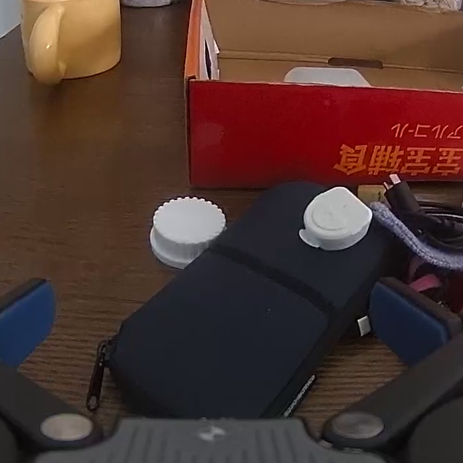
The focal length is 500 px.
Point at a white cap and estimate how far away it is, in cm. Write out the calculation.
Position in the image: (185, 228)
Endpoints: (155, 255), (208, 201)
Apparent span = √((208 - 155)² + (255 - 201)²) = 76 px
Actual span ≈ 4.1 cm
Depth = focal length × actual span / apparent span = 500 × 4.1 / 76 = 27.0 cm
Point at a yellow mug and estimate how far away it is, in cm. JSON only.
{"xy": [70, 18], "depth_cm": 40.5}
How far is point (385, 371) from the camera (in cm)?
19.5
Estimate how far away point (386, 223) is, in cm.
21.3
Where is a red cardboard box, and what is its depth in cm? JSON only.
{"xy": [258, 129], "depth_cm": 27.5}
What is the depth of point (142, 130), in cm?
36.5
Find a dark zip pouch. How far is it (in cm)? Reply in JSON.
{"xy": [233, 339], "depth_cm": 17.7}
